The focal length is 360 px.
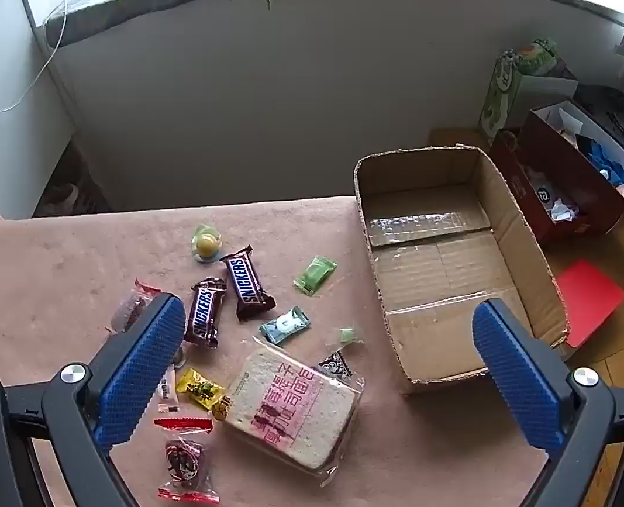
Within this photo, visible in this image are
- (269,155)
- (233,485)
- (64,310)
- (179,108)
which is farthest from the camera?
(269,155)

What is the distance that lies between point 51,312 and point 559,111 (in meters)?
1.059

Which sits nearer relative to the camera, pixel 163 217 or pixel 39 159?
pixel 163 217

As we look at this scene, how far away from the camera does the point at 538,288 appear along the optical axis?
1.058ft

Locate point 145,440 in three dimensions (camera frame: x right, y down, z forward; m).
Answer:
(-0.165, 0.193, 0.299)

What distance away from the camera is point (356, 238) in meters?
0.423

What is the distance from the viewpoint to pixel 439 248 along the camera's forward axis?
403 mm

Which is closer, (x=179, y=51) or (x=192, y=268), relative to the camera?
(x=192, y=268)

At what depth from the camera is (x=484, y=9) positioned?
603 millimetres

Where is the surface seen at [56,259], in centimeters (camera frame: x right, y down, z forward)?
(-36.0, 2.3, 41.7)

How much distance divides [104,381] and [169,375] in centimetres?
29.3

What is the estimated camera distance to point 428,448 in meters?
0.289

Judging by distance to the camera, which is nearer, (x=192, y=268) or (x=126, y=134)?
(x=192, y=268)

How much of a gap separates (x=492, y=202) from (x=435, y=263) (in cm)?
10.8

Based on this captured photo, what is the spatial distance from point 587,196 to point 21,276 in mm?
1036

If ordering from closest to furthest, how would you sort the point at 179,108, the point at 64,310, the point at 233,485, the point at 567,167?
the point at 233,485, the point at 64,310, the point at 567,167, the point at 179,108

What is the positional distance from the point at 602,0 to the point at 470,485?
1.173m

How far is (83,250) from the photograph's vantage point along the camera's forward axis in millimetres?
425

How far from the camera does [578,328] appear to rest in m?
0.524

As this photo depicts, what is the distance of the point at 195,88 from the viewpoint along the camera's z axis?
74.6 cm

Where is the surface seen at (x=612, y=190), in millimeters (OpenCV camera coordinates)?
(592, -97, 520)

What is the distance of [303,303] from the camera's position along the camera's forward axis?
0.382m

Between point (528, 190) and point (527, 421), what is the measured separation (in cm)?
76.4
